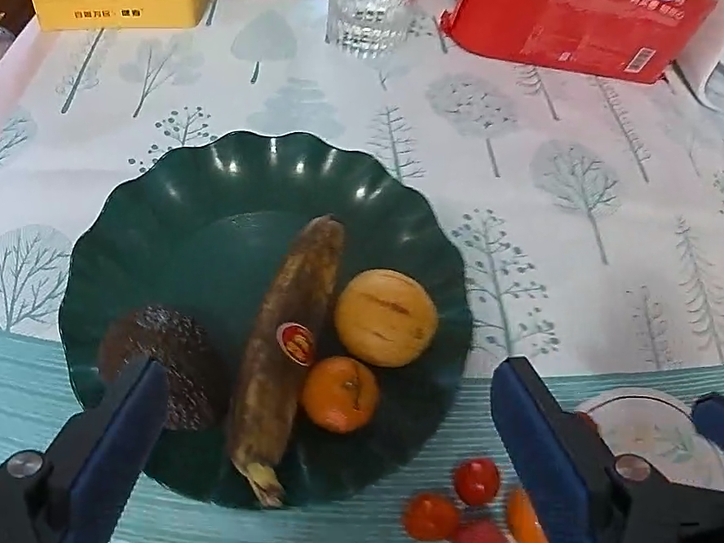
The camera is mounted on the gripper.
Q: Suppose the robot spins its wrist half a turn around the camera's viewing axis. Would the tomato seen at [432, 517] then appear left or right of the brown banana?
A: left
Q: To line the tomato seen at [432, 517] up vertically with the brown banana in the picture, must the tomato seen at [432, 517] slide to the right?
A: no
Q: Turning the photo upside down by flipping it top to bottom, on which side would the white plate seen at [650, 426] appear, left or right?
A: right
